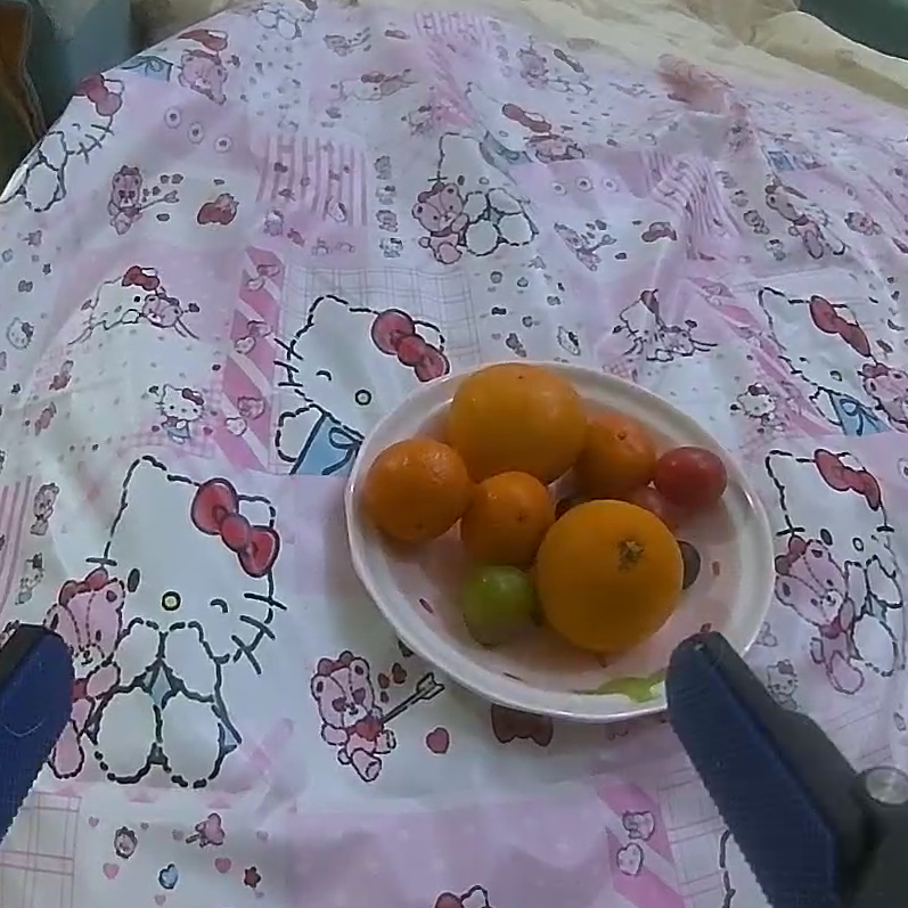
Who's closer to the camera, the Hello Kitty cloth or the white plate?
the Hello Kitty cloth

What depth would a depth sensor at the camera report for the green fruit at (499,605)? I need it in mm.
267 mm

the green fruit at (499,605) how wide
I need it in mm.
29 mm

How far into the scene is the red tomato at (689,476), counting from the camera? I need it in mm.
303 mm

